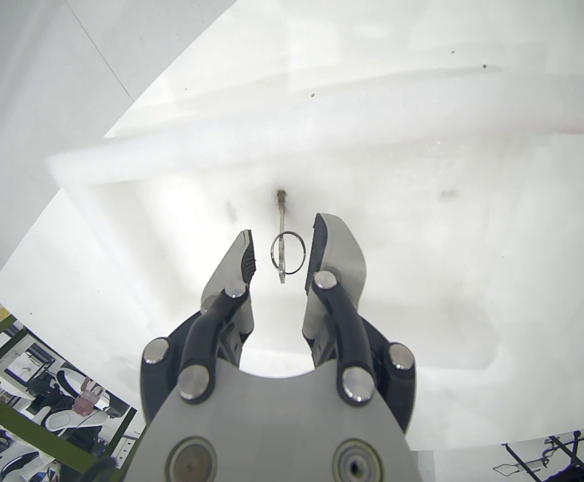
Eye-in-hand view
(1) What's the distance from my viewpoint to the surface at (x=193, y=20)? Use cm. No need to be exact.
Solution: Around 58 centimeters
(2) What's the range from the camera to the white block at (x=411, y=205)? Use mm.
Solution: Around 126 millimeters
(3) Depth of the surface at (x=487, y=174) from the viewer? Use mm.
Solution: Around 107 millimeters
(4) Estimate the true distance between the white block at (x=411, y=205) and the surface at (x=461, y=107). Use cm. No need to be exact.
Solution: Around 5 centimeters
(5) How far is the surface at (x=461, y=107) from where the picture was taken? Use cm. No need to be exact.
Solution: Around 10 centimeters
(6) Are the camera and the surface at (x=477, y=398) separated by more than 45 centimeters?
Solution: Nope
